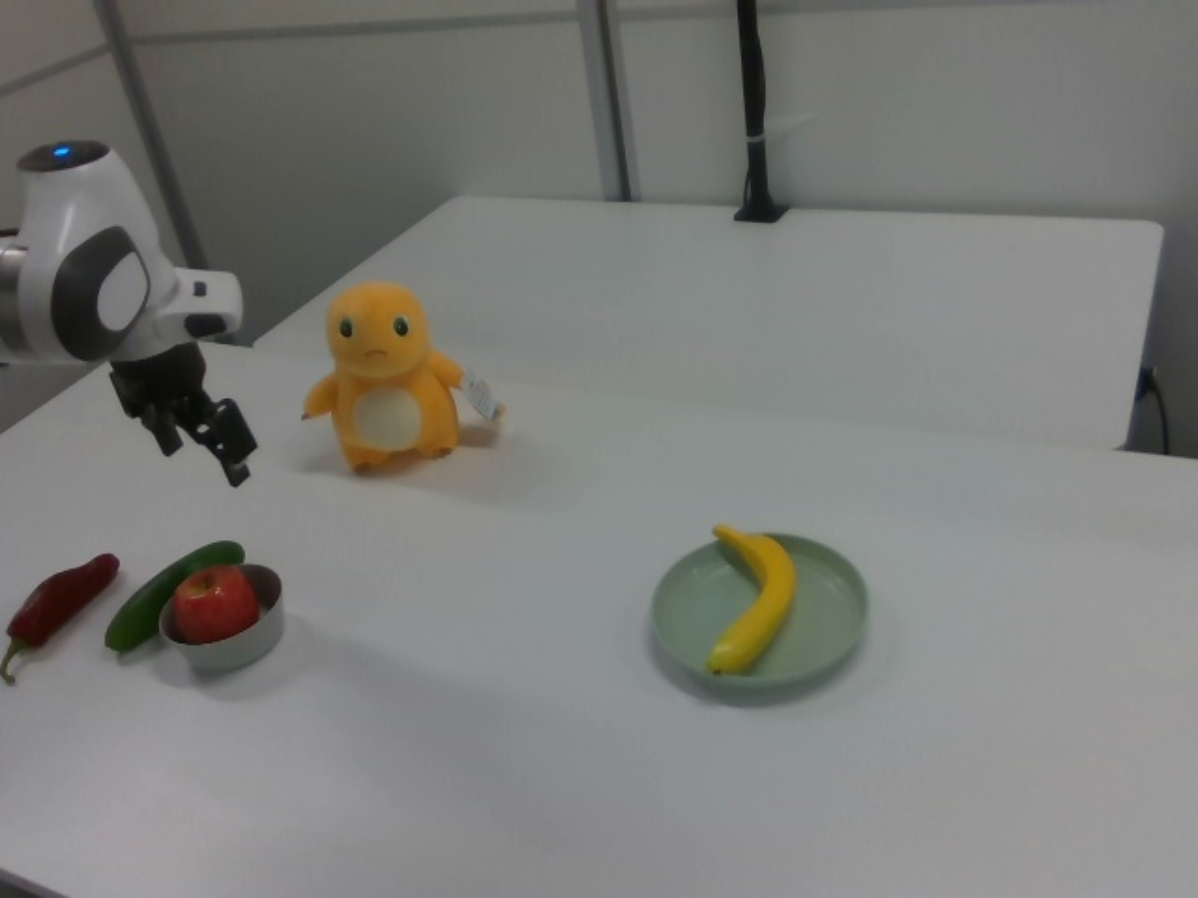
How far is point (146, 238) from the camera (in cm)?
92.5
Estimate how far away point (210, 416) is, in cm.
101.9
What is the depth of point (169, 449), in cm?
113.5
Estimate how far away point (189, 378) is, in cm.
102.0
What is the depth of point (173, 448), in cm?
113.8
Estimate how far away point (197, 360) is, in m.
1.03
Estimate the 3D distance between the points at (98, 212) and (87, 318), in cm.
9.0
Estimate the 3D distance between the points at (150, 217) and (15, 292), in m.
0.14
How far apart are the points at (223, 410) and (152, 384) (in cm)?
6.4
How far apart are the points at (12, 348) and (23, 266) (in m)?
0.06
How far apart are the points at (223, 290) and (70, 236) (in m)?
0.16
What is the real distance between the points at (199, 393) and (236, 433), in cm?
4.8
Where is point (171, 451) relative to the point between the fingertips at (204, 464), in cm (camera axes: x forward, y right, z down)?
1.4, -3.9, -1.3
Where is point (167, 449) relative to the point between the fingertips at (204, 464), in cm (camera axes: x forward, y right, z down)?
0.9, -4.0, -1.5
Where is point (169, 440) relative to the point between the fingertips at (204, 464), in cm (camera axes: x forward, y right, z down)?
0.7, -3.8, -2.4
